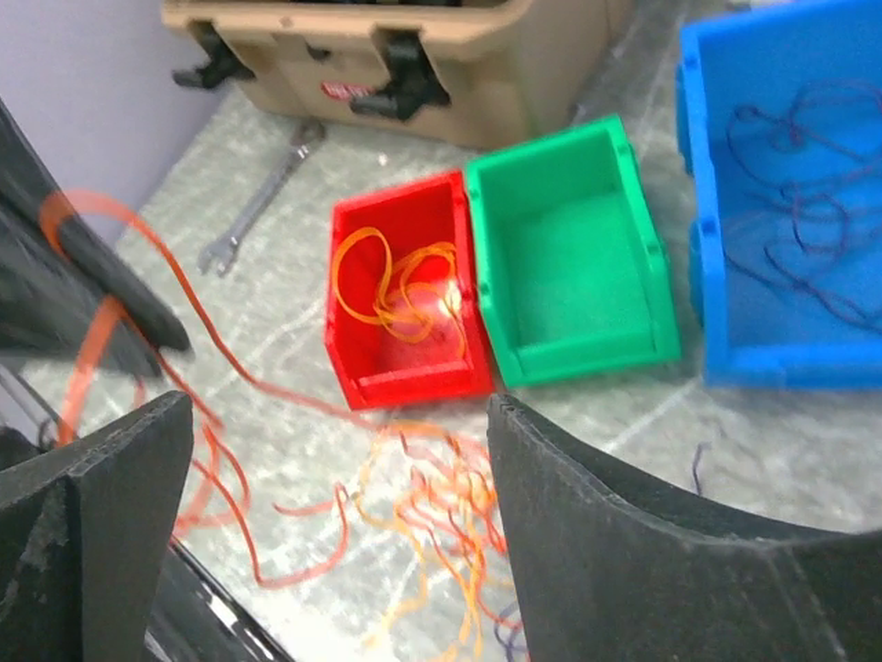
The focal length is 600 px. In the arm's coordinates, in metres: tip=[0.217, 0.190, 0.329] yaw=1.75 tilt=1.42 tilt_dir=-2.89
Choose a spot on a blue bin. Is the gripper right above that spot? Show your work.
Blue bin: at (817, 323)
Going straight down, the gripper lands at: (563, 576)
Error right in the image: about 0.191 m
Error up in the image: about 0.144 m
Image right, in the arm's axes = (cos(yaw), sin(yaw)) = (cos(1.75), sin(1.75)) = (-0.178, 0.984)
Image up, in the arm's axes = (-sin(yaw), cos(yaw)) = (-0.984, -0.178)
Move = error right * image right + error up * image up = 0.191 * (-0.178, 0.984) + 0.144 * (-0.984, -0.178) = (-0.176, 0.162) m
New position = tip + move = (0.217, 0.190) + (-0.176, 0.162) = (0.041, 0.352) m
Distance to move = sqrt((-0.176)^2 + 0.162^2) = 0.239 m
Lined up (within 0.02 m)? 0.239 >= 0.02, so no
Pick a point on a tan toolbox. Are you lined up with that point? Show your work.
Tan toolbox: at (463, 75)
Going straight down, the gripper lands at: (563, 576)
Error right in the image: about 0.005 m, after correcting for the viewing angle (in raw pixels, the point is left of the landing spot)
Error up in the image: about 0.352 m
Image right, in the arm's axes = (cos(yaw), sin(yaw)) = (cos(1.75), sin(1.75)) = (-0.178, 0.984)
Image up, in the arm's axes = (-sin(yaw), cos(yaw)) = (-0.984, -0.178)
Move = error right * image right + error up * image up = 0.005 * (-0.178, 0.984) + 0.352 * (-0.984, -0.178) = (-0.347, -0.058) m
New position = tip + move = (0.217, 0.190) + (-0.347, -0.058) = (-0.130, 0.132) m
Distance to move = sqrt((-0.347)^2 + (-0.058)^2) = 0.352 m
Lined up (within 0.02 m)? 0.352 >= 0.02, so no
